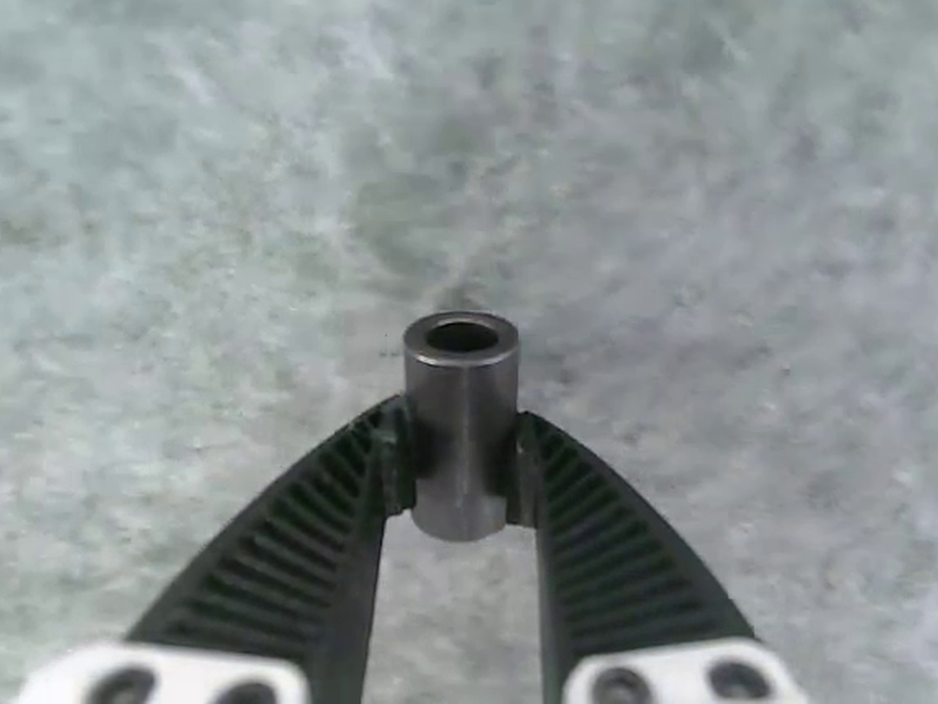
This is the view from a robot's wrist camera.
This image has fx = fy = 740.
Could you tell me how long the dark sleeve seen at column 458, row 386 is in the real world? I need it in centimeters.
It measures roughly 3.8 cm.
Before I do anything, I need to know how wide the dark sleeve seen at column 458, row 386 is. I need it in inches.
Maybe 0.6 in.
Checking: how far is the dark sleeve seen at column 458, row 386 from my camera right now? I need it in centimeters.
11.2 cm.
